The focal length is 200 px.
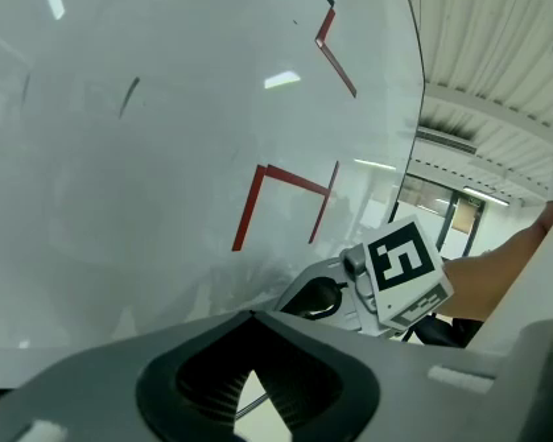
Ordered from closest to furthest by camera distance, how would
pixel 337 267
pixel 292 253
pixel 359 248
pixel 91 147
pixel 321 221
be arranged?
pixel 91 147, pixel 359 248, pixel 337 267, pixel 292 253, pixel 321 221

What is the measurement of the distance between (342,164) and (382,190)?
31.1 cm

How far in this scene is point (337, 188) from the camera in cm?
29.6

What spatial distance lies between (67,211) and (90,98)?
2.35 inches

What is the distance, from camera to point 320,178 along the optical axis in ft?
0.816

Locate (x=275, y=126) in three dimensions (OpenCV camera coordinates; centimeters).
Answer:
(0.0, -8.2, 16.2)

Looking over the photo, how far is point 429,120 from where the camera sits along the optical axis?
243.9 cm

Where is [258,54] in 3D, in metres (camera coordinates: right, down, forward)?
(-0.011, -0.124, 0.122)

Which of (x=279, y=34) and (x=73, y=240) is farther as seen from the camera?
(x=279, y=34)

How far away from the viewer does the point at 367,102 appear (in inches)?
11.18

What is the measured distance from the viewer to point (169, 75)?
87mm

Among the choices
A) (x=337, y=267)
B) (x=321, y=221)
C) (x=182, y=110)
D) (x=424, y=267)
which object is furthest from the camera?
(x=321, y=221)

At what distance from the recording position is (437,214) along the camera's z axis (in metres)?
3.631

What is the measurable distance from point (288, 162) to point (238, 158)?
0.062 m

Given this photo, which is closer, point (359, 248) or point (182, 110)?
point (182, 110)

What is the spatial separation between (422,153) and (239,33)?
4179 mm

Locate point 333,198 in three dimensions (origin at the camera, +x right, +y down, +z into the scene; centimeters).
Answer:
(8.6, -3.4, 29.9)

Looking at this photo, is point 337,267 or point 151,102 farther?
point 337,267

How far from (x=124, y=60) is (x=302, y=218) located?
8.98 inches

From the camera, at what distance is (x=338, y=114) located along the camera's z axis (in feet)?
0.756

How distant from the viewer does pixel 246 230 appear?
181 millimetres

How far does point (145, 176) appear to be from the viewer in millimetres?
99

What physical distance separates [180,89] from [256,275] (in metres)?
0.189
